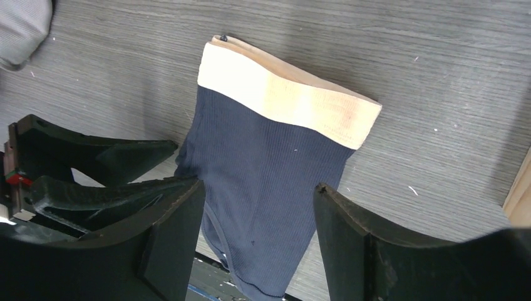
Input: Which way must you shift to be aligned with the cream waistband: left or right?
Output: That's right.
Input: How far away along the pointing direction is the navy cloth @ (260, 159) from the gripper fingertips? Roughly is fine.
Output: 7 centimetres or so.
Input: am I lined up on the navy cloth to within 3 centimetres
Return a boolean.
Output: False
Input: What forward advance puts the fingertips level with the cream waistband? Roughly is fine.
Output: 7 centimetres more.
